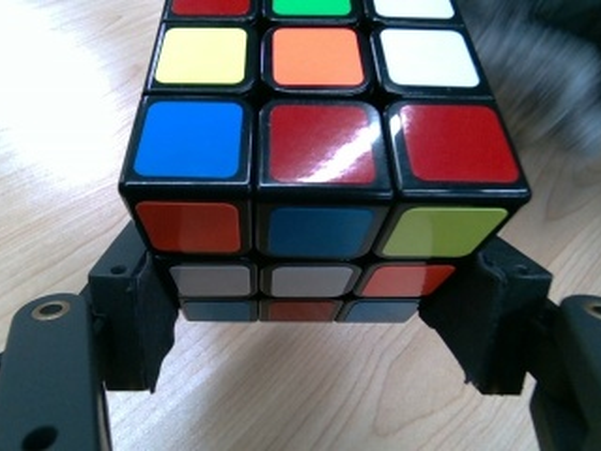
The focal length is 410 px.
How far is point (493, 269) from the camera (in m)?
0.075
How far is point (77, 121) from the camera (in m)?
0.218
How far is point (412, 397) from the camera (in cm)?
13.6
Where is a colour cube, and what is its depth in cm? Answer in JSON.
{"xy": [323, 177], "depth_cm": 6.2}
